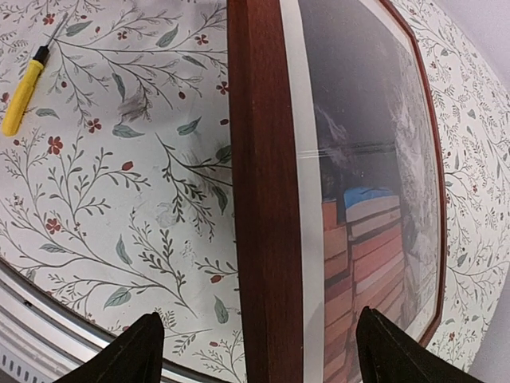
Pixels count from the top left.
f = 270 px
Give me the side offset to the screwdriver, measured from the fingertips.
Left 8.8 inches
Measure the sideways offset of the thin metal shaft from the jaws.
Left 8.8 inches
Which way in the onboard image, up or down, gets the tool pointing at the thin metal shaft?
Up
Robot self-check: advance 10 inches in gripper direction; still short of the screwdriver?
No
